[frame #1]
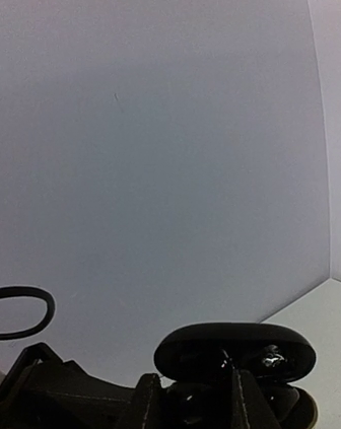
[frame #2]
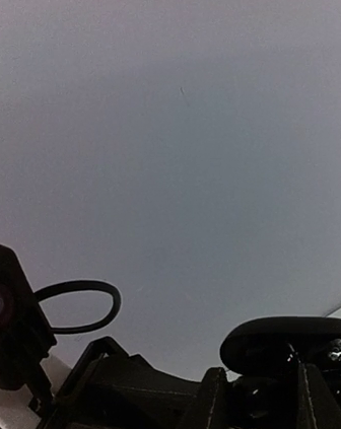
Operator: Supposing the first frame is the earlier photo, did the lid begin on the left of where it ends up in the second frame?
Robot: yes
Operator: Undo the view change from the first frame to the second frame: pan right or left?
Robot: right
